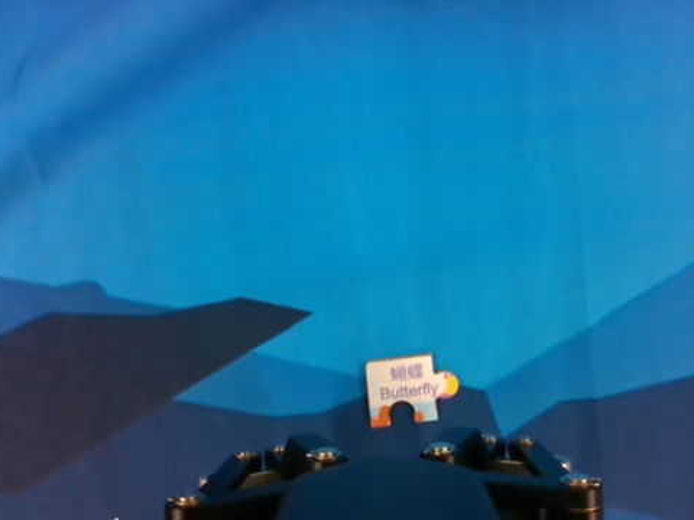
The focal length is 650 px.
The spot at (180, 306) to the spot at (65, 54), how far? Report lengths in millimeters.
107
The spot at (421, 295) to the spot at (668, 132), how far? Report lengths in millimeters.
125
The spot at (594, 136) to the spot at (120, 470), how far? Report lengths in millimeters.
246
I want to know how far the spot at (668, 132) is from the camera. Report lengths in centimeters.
26.9
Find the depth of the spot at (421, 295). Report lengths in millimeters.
277
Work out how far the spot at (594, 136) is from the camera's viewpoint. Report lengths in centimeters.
26.9
